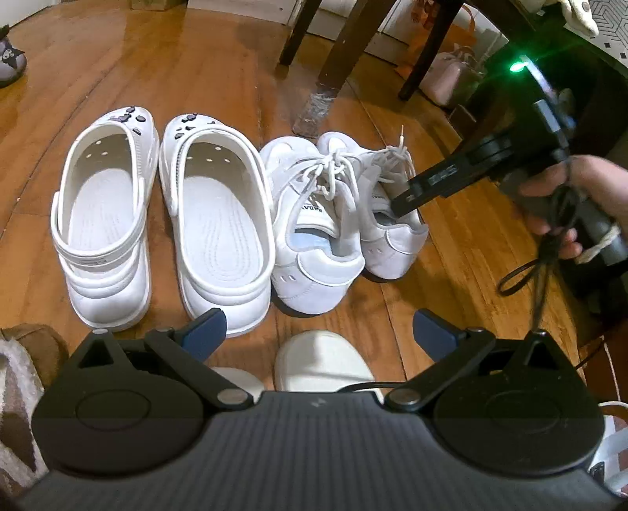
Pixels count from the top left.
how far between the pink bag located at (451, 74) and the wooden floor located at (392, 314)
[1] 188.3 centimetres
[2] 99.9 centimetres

[2] 99.9 centimetres

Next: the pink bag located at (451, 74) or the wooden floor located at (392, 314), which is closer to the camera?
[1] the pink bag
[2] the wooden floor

[2] the wooden floor

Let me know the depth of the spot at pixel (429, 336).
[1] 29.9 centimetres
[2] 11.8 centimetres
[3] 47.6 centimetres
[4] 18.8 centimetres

[2] 11.8 centimetres

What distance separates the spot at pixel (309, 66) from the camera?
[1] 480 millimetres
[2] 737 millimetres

[2] 737 millimetres

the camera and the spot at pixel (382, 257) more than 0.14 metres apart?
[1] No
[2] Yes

[2] Yes

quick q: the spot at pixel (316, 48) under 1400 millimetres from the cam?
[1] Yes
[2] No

[1] Yes

